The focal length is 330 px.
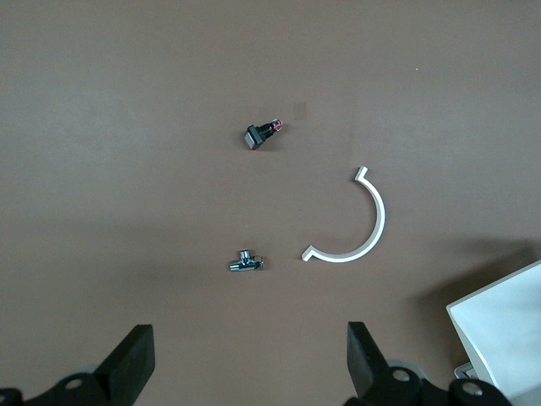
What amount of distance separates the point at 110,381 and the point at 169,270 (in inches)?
19.94

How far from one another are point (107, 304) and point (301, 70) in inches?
21.66

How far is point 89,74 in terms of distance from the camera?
0.563 metres

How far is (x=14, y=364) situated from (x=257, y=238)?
52.0 centimetres

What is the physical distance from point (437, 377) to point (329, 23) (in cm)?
67.8

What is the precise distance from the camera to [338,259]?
1.914 feet

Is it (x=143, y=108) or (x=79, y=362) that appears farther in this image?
(x=79, y=362)

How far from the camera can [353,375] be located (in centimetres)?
14.0

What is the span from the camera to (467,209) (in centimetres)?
58.6

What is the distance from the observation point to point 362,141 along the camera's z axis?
1.884 ft

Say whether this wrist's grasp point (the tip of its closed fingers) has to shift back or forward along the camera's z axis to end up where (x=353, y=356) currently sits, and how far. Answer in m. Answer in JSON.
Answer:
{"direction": "back", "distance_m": 0.023}

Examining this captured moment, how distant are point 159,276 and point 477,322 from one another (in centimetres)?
54.4

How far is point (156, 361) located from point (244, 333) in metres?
0.177

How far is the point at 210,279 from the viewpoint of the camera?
0.601 m

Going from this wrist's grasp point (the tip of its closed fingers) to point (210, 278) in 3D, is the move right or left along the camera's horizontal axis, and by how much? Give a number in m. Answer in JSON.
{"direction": "left", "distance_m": 0.105}

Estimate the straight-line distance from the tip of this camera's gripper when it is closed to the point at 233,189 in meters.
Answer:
0.434

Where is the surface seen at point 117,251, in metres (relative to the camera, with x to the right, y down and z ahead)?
(-0.283, 0.082, 0.595)

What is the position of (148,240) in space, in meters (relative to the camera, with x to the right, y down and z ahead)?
(-0.227, 0.062, 0.593)

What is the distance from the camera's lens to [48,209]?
0.587 m

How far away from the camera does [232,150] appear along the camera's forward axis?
0.576m

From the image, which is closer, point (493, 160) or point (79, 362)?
point (493, 160)

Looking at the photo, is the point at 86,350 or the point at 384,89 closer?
the point at 384,89

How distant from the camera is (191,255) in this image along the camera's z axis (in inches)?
23.46

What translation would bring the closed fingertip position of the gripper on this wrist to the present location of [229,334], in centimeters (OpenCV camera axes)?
(-7.1, 17.7, 44.7)

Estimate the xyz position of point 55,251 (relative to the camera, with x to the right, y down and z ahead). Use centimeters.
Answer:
(-39.9, 8.2, 59.5)
